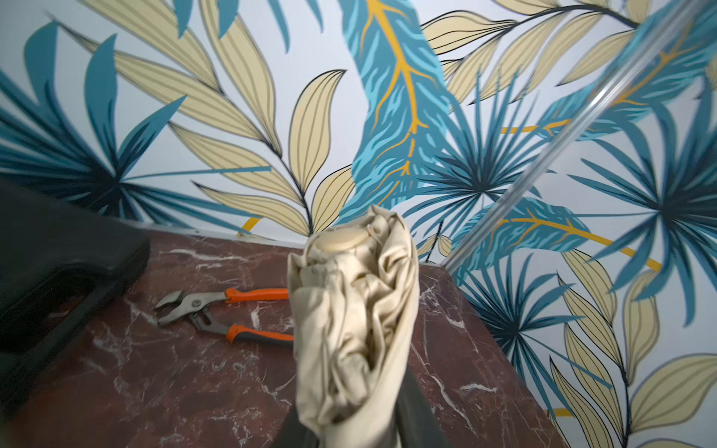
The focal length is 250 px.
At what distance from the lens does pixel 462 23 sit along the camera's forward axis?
16.86 inches

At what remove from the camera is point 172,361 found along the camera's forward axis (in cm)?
30.5

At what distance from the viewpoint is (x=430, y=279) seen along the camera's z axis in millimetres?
764

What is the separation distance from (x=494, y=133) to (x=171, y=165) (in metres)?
0.675

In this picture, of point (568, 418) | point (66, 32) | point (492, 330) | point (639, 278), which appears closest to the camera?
point (66, 32)

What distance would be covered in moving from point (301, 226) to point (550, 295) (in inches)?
26.21

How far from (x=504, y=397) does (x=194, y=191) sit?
29.46 inches

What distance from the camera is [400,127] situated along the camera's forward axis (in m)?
0.510

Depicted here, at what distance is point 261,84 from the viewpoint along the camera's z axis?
1.238 feet

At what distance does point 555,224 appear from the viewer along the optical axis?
26.68 inches

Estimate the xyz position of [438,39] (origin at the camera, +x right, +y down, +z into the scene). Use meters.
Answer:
(0.139, -0.295, 0.430)

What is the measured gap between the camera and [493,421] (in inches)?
19.39

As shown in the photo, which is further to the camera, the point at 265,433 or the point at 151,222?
the point at 151,222

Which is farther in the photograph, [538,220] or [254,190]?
[538,220]

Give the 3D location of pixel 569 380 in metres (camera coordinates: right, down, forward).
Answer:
(0.510, 0.356, 0.604)

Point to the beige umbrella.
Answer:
(353,329)

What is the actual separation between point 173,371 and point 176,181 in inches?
10.67

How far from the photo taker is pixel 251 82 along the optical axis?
1.217 feet
